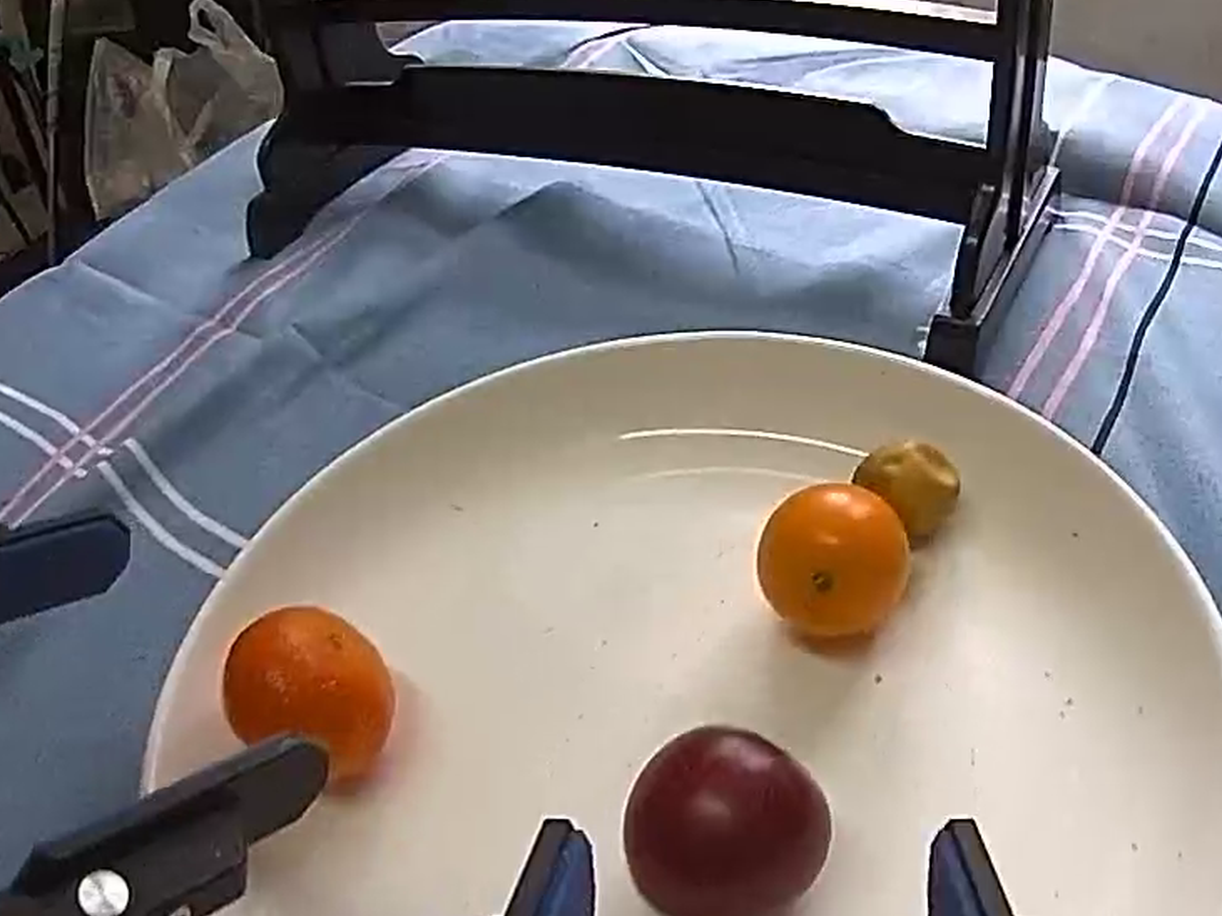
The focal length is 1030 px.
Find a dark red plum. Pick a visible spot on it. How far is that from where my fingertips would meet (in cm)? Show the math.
Where the fingertips would meet: at (772, 872), depth: about 12.9 cm
Dark red plum: at (729, 833), depth: about 19.0 cm
Forward = object depth - fingertip depth = 19.0 - 12.9 = 6.1 cm
Right of the fingertips: about -0.8 cm
Down from the fingertips: about 0.9 cm
Straight-line distance = sqrt(forward^2 + right^2 + down^2) = sqrt(6.1^2 + (-0.8)^2 + 0.9^2) = 6.2 cm
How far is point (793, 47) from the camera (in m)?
0.526
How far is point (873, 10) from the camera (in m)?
0.318
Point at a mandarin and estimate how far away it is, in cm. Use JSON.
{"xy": [308, 692], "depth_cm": 21.5}
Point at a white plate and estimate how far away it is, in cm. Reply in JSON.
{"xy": [1110, 620], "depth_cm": 24.7}
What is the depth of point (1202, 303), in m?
0.368
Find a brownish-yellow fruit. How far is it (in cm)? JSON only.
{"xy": [915, 483], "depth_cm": 26.5}
